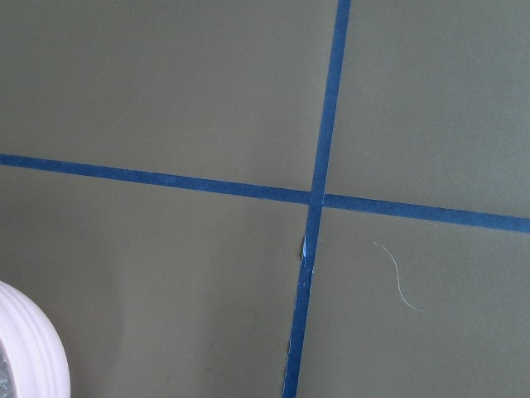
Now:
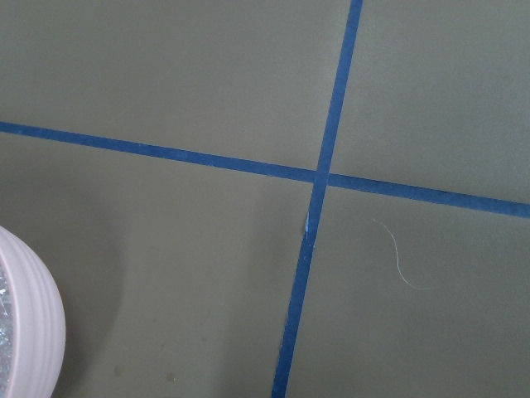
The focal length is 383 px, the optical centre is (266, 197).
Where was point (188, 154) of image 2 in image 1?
[176, 179]
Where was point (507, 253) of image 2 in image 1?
[509, 270]
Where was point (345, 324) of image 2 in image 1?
[348, 349]
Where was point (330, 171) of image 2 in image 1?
[325, 191]
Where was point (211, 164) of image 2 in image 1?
[201, 189]
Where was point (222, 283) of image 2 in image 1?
[222, 313]
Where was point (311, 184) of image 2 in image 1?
[306, 206]
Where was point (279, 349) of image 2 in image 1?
[284, 376]
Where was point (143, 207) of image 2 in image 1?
[135, 237]
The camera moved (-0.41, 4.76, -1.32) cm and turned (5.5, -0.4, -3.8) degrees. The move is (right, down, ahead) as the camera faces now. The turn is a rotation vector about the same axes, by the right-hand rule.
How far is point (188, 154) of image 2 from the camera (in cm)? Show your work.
Same point in image 1: (176, 179)
Lens distortion: small
With the camera's turn undone = (176, 179) rotated by (-5.5, 0.4, 3.8) degrees = (179, 210)
Disparity in y = 210 − 154 = 56 px
Pixels from centre = 210 − 197 = 13 px
Depth = (focal length × move down − pixels from centre × move ahead) ÷ disparity = (383 × 4.76 − 13 × (-1.32)) ÷ 56 = (1823.08 − (-17.16)) ÷ 56 = 1840.24 ÷ 56 = 32.9 cm
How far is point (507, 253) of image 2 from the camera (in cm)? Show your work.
Same point in image 1: (509, 270)
Lens distortion: small
With the camera's turn undone = (509, 270) rotated by (-5.5, 0.4, 3.8) degrees = (512, 326)
Disparity in y = 326 − 253 = 73 px
Pixels from centre = 326 − 197 = 129 px
Depth = (focal length × move down − pixels from centre × move ahead) ÷ disparity = (383 × 4.76 − 129 × (-1.32)) ÷ 73 = (1823.08 − (-170.28)) ÷ 73 = 1993.36 ÷ 73 = 27.3 cm
